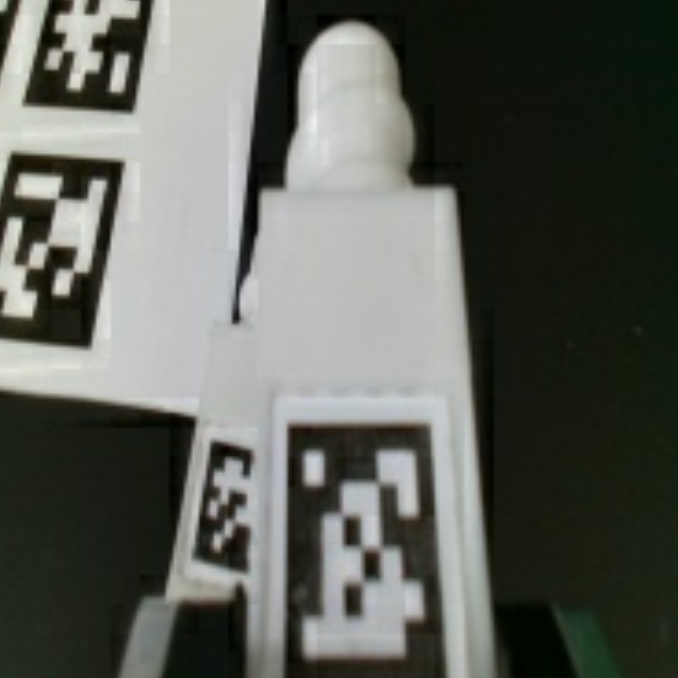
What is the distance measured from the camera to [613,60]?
0.756ft

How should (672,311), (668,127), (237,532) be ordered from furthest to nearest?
1. (668,127)
2. (672,311)
3. (237,532)

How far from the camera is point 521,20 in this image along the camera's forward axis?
237mm

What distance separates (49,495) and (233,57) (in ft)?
0.380

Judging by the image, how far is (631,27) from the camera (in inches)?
9.26

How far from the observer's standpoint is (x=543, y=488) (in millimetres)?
183

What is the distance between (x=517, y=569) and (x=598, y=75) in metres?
0.119

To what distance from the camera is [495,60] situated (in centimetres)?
23.1

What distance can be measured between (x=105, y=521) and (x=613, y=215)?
183mm

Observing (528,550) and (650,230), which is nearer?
(528,550)

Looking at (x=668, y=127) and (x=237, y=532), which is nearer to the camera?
(x=237, y=532)

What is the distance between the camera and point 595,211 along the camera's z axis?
0.211 metres

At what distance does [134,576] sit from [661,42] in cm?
22.5

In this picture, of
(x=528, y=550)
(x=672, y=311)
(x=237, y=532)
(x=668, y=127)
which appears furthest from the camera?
(x=668, y=127)

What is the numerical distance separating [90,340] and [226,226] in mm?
52

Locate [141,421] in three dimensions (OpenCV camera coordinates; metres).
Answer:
(-0.065, 0.015, 0.191)

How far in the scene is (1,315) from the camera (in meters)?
0.201

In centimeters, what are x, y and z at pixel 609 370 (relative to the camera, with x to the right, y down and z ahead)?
(8.8, 0.6, 19.4)

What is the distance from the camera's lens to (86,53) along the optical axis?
235mm

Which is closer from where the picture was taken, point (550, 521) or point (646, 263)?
point (550, 521)

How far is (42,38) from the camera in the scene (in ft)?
0.775

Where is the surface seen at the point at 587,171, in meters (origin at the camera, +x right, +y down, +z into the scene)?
(0.091, -0.034, 0.216)

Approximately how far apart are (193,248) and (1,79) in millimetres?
94
